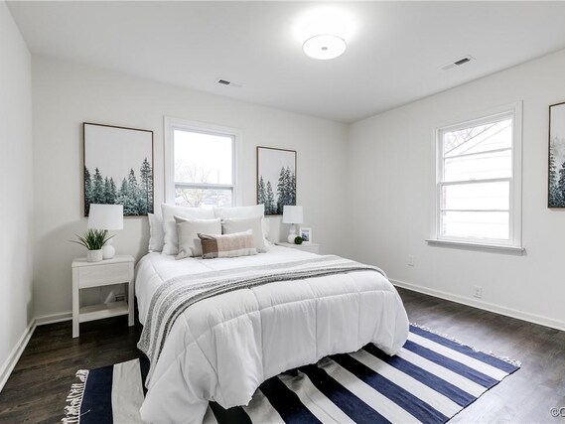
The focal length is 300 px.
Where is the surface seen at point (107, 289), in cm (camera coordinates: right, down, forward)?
(-178, 79, 315)

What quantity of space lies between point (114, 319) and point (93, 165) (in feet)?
5.11

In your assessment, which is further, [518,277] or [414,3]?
[518,277]

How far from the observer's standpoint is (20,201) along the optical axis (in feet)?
8.10

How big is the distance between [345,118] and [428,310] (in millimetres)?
3027

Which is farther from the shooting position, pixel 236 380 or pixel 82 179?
pixel 82 179

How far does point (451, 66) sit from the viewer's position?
2927 millimetres

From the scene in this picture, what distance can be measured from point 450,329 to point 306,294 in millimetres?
1704

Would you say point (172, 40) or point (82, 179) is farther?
point (82, 179)

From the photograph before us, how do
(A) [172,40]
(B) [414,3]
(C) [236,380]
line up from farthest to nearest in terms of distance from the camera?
1. (A) [172,40]
2. (B) [414,3]
3. (C) [236,380]

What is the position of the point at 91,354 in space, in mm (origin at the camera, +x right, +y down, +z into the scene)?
(-1421, 1070, 2305)

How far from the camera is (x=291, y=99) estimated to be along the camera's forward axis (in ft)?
12.9

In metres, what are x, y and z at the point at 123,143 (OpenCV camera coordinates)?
(-1.67, -0.72, 3.23)

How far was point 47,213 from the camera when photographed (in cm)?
293

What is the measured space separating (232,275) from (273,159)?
2.48 metres

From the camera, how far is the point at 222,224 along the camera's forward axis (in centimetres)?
320

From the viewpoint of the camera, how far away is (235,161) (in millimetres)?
3959

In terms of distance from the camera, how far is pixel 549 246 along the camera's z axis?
2.73m

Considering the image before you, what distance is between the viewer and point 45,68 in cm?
291

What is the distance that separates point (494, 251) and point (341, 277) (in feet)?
7.03

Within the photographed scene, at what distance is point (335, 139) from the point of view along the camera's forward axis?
16.0 feet

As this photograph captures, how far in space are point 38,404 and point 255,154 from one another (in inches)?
125

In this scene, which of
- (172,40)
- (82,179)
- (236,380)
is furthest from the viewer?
(82,179)
